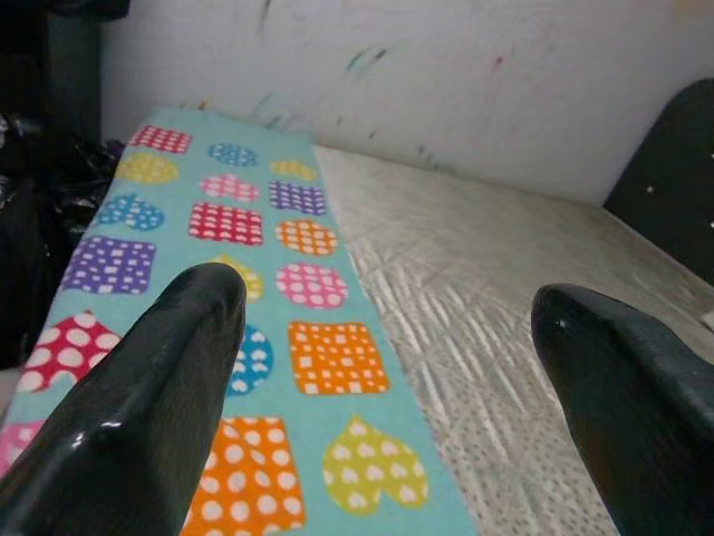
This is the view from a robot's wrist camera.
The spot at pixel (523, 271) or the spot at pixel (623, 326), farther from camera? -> The spot at pixel (523, 271)
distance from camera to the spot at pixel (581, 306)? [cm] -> 9 centimeters
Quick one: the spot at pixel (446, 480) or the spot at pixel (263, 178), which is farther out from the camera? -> The spot at pixel (263, 178)
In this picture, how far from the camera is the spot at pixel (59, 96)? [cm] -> 93 centimeters
